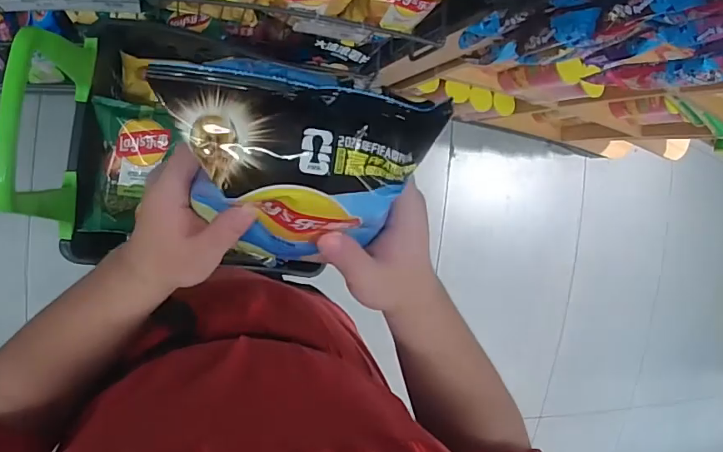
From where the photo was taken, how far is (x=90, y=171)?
66.8 centimetres

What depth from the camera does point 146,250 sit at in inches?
13.36

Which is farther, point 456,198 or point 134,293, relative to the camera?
point 456,198

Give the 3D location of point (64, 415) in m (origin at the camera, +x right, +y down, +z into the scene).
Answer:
(-0.190, 0.125, 0.277)

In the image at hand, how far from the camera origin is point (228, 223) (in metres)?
0.321

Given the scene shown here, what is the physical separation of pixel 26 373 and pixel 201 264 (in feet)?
0.493

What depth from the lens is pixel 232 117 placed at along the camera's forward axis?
0.825 feet

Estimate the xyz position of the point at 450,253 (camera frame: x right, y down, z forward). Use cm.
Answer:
(28.0, 7.9, 157.9)

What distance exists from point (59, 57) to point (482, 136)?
1284 mm

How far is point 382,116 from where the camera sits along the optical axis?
26.8cm

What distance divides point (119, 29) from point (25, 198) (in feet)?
1.158

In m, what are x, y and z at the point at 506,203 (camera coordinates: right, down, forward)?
(0.475, -0.079, 1.620)

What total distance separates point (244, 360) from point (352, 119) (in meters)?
0.173

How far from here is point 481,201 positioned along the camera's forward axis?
159.0 cm

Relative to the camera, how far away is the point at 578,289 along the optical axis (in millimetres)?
1790

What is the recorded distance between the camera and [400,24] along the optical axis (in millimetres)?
690

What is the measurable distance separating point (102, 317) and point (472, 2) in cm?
61.7

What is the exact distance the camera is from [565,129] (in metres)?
1.529

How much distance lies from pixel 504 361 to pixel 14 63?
5.411 feet
